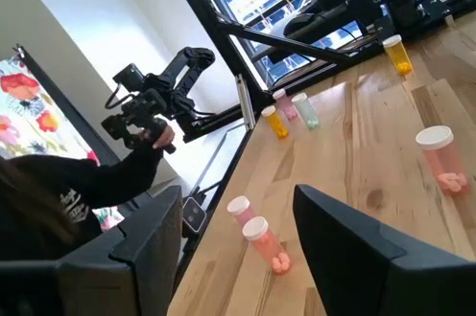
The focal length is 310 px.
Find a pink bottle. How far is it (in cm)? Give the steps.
Location: (259, 235)
Endpoints: (250, 220), (284, 273)
Span in the image = sqrt((284 - 250)^2 + (273 - 220)^2) = 63 px
Actual span ≈ 6.4 cm
Depth = focal length * actual span / span in the image = 310 * 6.4 / 63 = 31.5 cm
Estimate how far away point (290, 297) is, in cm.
29.3
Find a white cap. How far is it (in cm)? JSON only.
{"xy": [434, 137], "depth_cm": 26.6}
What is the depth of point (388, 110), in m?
0.462
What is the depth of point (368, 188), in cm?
35.3
